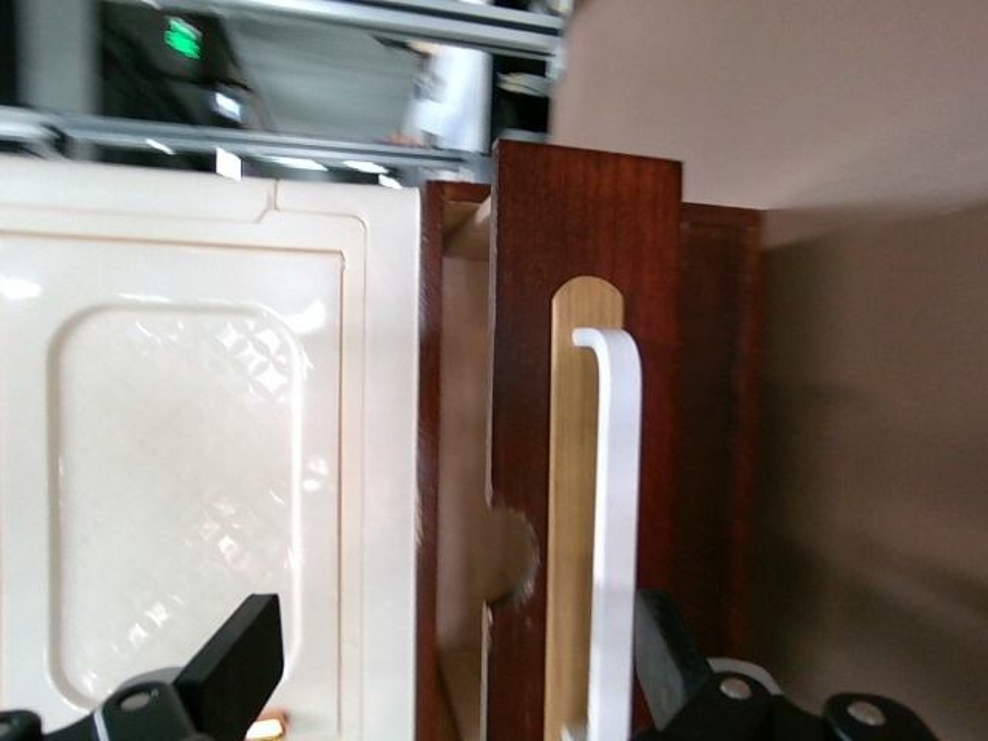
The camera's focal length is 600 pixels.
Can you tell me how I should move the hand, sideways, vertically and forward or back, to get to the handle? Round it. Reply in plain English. Approximately 5 cm right, 3 cm up and 4 cm forward.
